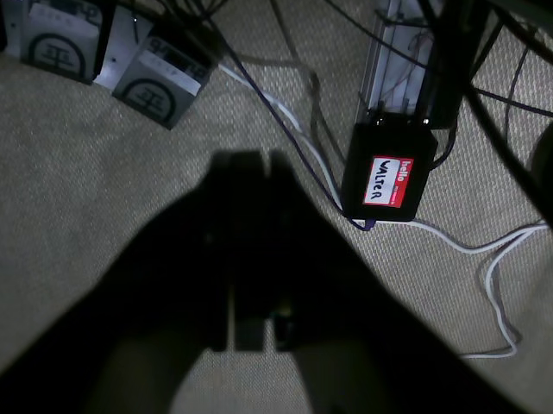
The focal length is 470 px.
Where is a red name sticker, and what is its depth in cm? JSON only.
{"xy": [388, 182], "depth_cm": 61.0}
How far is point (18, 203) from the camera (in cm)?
73.1
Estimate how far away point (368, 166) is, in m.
0.60
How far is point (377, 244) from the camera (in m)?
0.78
